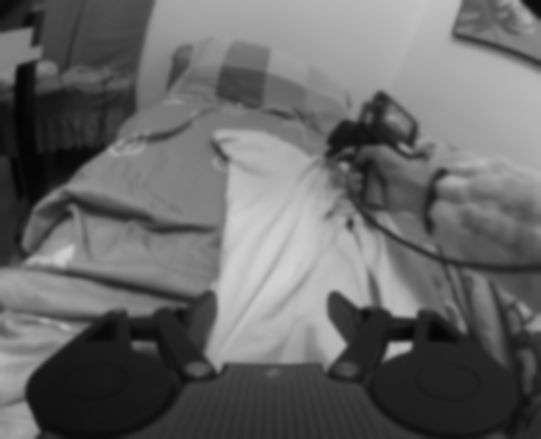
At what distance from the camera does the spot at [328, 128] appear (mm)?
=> 869 mm.
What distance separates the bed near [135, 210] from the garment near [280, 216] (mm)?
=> 161 mm.
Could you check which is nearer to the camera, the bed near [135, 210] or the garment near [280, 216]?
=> The bed.
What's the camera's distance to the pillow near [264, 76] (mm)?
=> 795 mm.
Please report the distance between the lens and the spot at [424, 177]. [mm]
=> 262 mm.
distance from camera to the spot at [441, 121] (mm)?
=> 861 mm.
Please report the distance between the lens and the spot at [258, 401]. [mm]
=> 50 mm.
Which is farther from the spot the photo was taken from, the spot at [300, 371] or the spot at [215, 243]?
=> The spot at [215, 243].
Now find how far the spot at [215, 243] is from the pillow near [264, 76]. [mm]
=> 804 mm.
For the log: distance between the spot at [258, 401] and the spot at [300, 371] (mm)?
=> 16 mm.
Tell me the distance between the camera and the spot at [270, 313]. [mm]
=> 191 mm.
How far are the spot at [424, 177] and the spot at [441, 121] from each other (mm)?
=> 935 mm.
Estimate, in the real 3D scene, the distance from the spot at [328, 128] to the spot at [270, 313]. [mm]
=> 846 mm.
